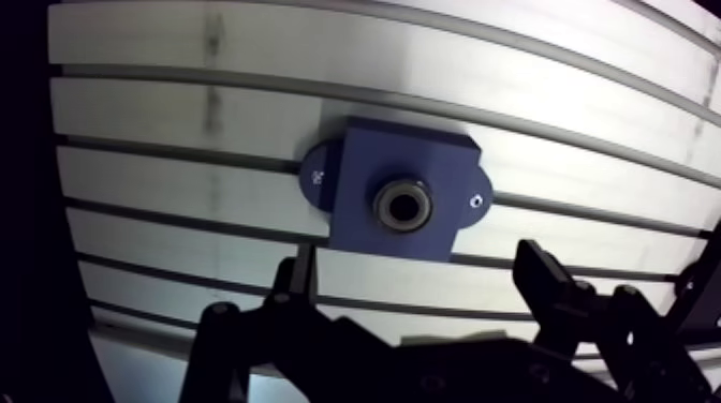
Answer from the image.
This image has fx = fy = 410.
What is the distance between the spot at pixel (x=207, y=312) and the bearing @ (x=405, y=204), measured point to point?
136 millimetres

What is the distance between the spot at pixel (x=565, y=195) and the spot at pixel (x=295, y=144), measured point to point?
183 millimetres

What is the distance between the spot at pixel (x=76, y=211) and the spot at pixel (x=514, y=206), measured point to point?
316 millimetres

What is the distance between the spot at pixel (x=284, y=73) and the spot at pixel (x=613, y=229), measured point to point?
259 millimetres

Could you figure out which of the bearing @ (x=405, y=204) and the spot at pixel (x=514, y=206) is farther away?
the spot at pixel (x=514, y=206)

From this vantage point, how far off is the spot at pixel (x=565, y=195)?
252 millimetres

